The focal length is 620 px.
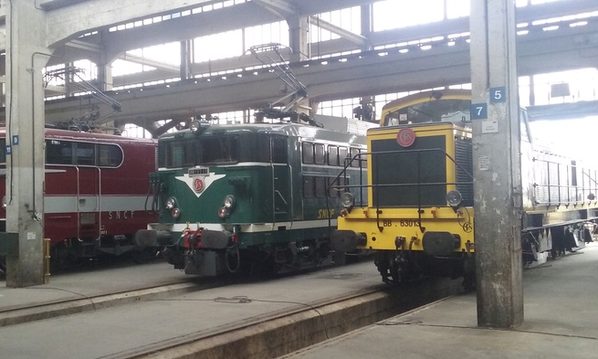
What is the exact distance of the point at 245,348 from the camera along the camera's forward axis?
7.50 meters

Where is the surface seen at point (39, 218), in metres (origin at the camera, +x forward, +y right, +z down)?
(11.92, -5.03, 0.76)

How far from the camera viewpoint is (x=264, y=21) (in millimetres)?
23302

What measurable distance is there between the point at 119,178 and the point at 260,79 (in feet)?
17.9

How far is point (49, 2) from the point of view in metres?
12.4

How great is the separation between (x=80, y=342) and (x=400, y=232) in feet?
16.6

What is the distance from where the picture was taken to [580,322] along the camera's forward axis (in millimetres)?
7633

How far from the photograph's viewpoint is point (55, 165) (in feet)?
45.2

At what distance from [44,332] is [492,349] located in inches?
208

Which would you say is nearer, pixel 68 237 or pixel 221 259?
pixel 221 259

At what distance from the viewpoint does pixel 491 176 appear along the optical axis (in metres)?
7.42

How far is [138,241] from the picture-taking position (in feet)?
39.8

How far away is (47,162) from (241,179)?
5019 mm

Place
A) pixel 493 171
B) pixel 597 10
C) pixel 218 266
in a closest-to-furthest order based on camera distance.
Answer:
pixel 493 171
pixel 218 266
pixel 597 10

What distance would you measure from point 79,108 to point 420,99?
47.5 ft

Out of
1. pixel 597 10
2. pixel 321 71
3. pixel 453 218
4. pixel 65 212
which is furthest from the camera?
pixel 597 10

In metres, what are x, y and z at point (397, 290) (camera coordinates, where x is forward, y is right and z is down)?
(10.69, 1.68, 1.89)

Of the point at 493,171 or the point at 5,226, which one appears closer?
the point at 493,171

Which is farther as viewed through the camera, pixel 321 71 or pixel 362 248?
pixel 321 71

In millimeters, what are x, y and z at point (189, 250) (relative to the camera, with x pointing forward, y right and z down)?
(11610, -2055, 1335)

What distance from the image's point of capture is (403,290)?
1078 cm

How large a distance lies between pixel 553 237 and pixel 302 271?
597 cm

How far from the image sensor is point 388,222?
9.98m
